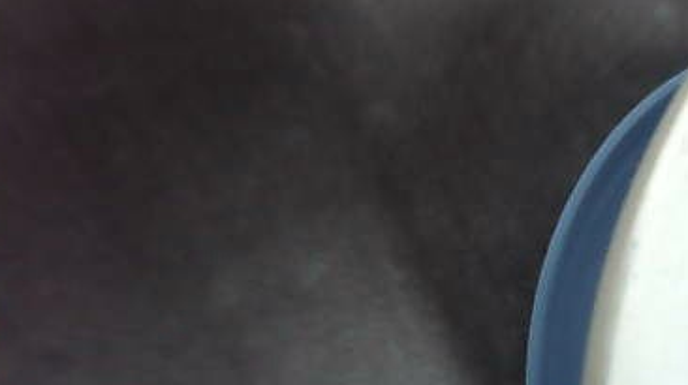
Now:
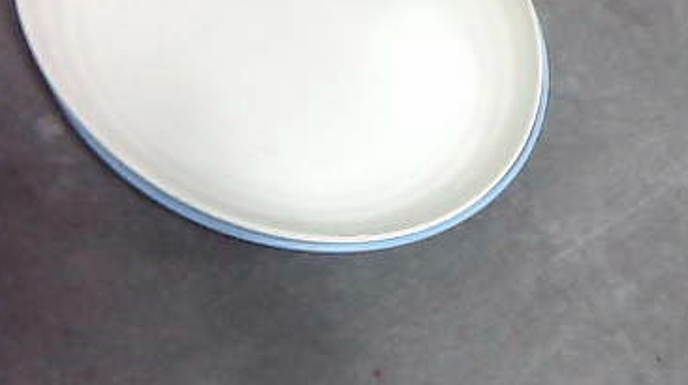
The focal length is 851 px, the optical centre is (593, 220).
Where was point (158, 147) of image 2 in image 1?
out of view
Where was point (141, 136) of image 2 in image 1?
out of view
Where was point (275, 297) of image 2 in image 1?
out of view
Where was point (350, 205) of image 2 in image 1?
out of view
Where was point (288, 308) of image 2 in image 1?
out of view
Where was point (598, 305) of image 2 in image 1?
out of view
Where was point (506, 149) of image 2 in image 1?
out of view
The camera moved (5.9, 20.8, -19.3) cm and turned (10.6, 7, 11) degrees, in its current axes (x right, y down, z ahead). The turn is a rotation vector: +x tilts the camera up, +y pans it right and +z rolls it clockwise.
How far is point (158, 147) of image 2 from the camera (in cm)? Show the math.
Same point in image 1: out of view, so can't triangulate
Depth ~ 32.4 cm
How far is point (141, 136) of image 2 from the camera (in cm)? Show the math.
Same point in image 1: out of view, so can't triangulate
Depth ~ 32.4 cm
